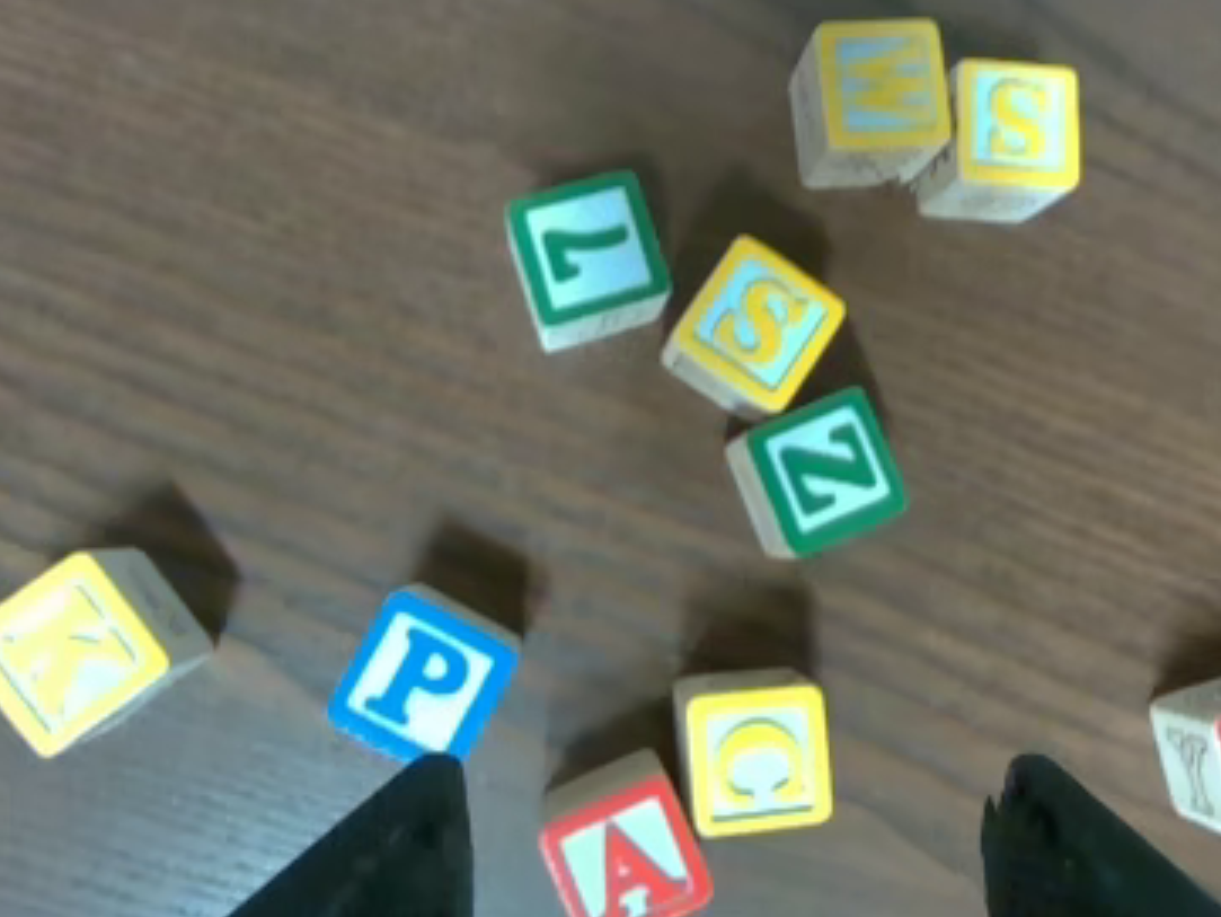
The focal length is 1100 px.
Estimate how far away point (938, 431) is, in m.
0.280
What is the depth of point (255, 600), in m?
0.252
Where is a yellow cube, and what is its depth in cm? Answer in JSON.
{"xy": [762, 316], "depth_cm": 24.6}
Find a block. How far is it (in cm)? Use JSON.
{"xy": [93, 637], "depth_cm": 21.8}
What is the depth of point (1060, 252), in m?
0.290
